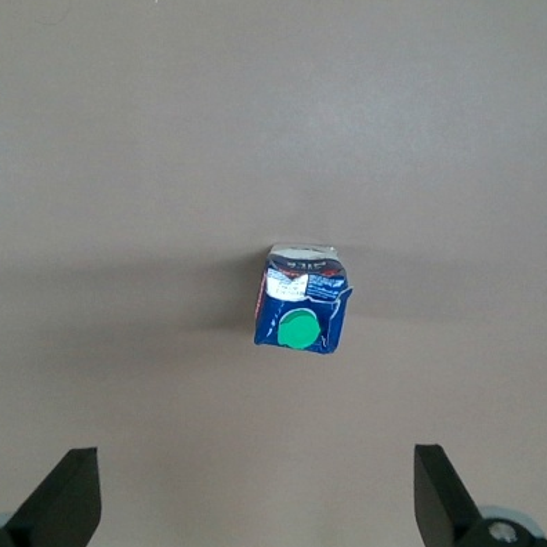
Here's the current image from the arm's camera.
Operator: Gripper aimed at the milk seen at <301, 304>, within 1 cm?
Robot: no
